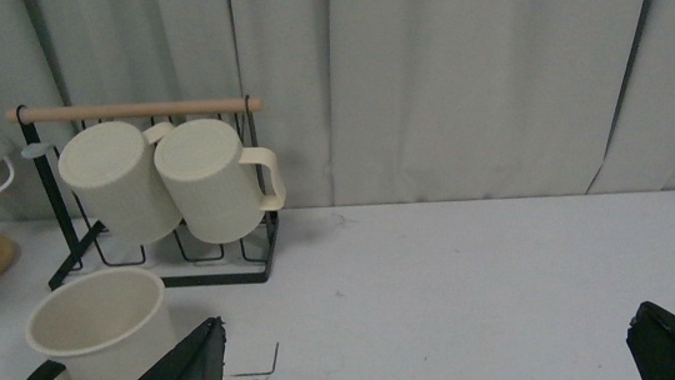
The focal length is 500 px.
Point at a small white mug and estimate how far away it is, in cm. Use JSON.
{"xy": [106, 165], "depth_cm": 41.5}
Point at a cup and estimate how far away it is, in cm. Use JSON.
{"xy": [100, 330], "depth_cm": 41.0}
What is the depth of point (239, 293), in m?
0.504
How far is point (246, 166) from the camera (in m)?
0.441
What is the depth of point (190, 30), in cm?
48.8
